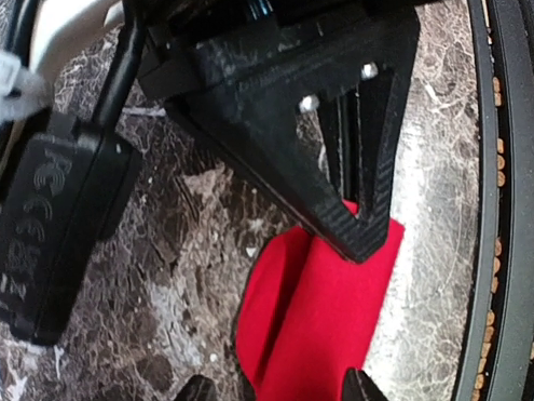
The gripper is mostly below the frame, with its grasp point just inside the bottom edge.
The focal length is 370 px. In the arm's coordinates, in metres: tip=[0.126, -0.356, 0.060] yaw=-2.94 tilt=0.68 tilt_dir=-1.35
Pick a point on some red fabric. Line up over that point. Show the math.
Red fabric: at (312, 305)
Going straight down, the gripper lands at: (279, 367)
Error right in the picture ≈ 0.010 m
Error up in the picture ≈ 0.021 m
Picture right, in the arm's axes = (cos(yaw), sin(yaw)) = (cos(-2.94), sin(-2.94)) = (-0.980, -0.200)
Picture up, in the arm's axes = (-sin(yaw), cos(yaw)) = (0.200, -0.980)
Move = error right × picture right + error up × picture up = 0.010 × (-0.980, -0.200) + 0.021 × (0.200, -0.980) = (-0.006, -0.023) m
Goal = tip + move = (0.126, -0.356) + (-0.006, -0.023) = (0.120, -0.379) m
Distance to move = √((-0.006)² + (-0.023)²) = 0.024 m
Lined up before moving (within 0.02 m)? 0.024 ≥ 0.02, so no
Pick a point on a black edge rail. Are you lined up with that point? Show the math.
Black edge rail: at (515, 302)
Going straight down, the gripper lands at: (279, 367)
Error right in the picture ≈ 0.109 m
Error up in the picture ≈ 0.013 m
Picture right, in the arm's axes = (cos(yaw), sin(yaw)) = (cos(-2.94), sin(-2.94)) = (-0.980, -0.200)
Picture up, in the arm's axes = (-sin(yaw), cos(yaw)) = (0.200, -0.980)
Move = error right × picture right + error up × picture up = 0.109 × (-0.980, -0.200) + 0.013 × (0.200, -0.980) = (-0.104, -0.035) m
Goal = tip + move = (0.126, -0.356) + (-0.104, -0.035) = (0.022, -0.391) m
Distance to move = √((-0.104)² + (-0.035)²) = 0.110 m
Lined up (within 0.02 m)? 0.110 ≥ 0.02, so no
